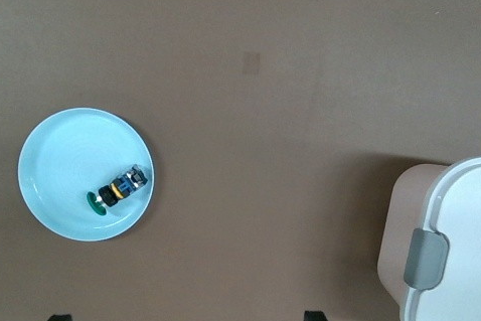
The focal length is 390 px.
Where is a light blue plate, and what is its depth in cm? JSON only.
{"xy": [82, 147], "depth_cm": 53.9}
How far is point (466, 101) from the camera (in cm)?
54.3
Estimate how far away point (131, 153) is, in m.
0.541
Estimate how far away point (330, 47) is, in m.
0.528
